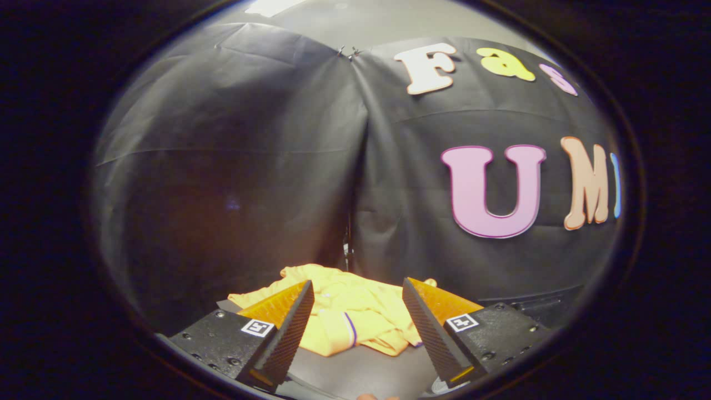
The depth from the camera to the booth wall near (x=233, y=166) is 374 millimeters.
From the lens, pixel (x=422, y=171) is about 539 millimeters away.
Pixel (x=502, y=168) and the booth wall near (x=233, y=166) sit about 727 millimeters from each other.
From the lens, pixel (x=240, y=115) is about 350 millimeters away.
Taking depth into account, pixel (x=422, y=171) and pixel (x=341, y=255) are 476 millimeters apart.
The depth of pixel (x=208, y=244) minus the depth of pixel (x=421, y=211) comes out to -217 millimeters.
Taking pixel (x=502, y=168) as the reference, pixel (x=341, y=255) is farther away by 315 millimeters.
